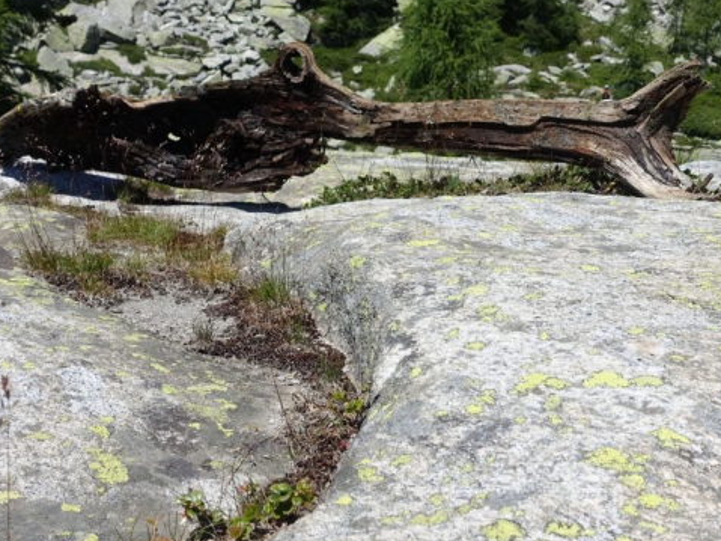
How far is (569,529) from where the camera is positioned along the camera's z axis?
3119mm

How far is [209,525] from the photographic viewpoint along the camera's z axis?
379 centimetres

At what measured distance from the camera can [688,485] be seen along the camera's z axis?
3312 millimetres

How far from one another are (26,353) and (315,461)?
6.68 feet

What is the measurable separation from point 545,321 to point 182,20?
2201 inches

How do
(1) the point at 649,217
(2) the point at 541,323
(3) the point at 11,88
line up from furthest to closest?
(3) the point at 11,88 > (1) the point at 649,217 > (2) the point at 541,323

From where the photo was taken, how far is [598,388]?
402 centimetres

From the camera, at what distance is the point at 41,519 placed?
3862 millimetres

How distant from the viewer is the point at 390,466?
12.0ft

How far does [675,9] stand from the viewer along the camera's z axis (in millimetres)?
59823

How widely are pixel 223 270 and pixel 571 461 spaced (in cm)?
470

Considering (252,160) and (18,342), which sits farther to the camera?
(252,160)

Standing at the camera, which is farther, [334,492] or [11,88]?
[11,88]

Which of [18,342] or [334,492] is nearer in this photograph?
[334,492]

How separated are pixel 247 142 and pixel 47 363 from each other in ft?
20.5

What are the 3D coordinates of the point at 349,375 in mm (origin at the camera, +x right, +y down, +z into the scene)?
(-72, 715, 5504)

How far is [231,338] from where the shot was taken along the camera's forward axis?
6354mm

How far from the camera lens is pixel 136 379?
5160 mm

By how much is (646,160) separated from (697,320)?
5225 mm

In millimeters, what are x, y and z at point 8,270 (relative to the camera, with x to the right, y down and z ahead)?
(-3100, 0, 7116)

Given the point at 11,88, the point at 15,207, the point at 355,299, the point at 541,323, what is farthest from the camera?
the point at 11,88

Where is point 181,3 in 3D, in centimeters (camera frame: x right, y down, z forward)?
(-1287, -1913, 5842)

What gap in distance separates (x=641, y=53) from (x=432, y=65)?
22167mm
